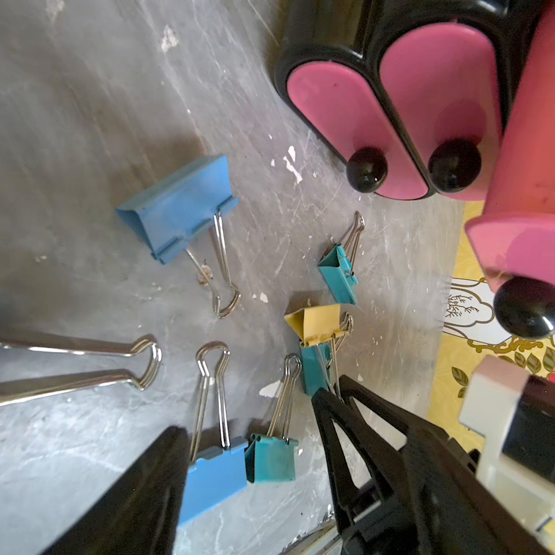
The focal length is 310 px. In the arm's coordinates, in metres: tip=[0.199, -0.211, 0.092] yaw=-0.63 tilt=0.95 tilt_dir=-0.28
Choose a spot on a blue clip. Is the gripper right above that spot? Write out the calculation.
Blue clip: pixel (214, 475)
Going straight down, the gripper lands at: (147, 361)
Offset right in the image ≈ 0.023 m
Offset up in the image ≈ -0.066 m
Image right, in the arm's axes = (cos(yaw), sin(yaw)) = (cos(-0.63), sin(-0.63)) = (0.808, -0.589)
Image up, in the arm's axes = (-sin(yaw), cos(yaw)) = (0.589, 0.808)
Move = offset right × image right + offset up × image up = 0.023 × (0.808, -0.589) + (-0.066) × (0.589, 0.808) = (-0.020, -0.067) m
Target = tip + move = (0.199, -0.211) + (-0.020, -0.067) = (0.179, -0.278) m
Distance to move = √((-0.020)² + (-0.067)²) = 0.070 m
Lined up (within 0.02 m)? 0.070 ≥ 0.02, so no
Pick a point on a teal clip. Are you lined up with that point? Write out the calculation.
Teal clip: pixel (272, 461)
Going straight down, the gripper lands at: (147, 361)
Offset right in the image ≈ 0.072 m
Offset up in the image ≈ -0.091 m
Image right, in the arm's axes = (cos(yaw), sin(yaw)) = (cos(-0.63), sin(-0.63)) = (0.808, -0.589)
Image up, in the arm's axes = (-sin(yaw), cos(yaw)) = (0.589, 0.808)
Move = offset right × image right + offset up × image up = 0.072 × (0.808, -0.589) + (-0.091) × (0.589, 0.808) = (0.005, -0.116) m
Target = tip + move = (0.199, -0.211) + (0.005, -0.116) = (0.204, -0.327) m
Distance to move = √(0.005² + (-0.116)²) = 0.116 m
Lined up (within 0.02 m)? 0.116 ≥ 0.02, so no
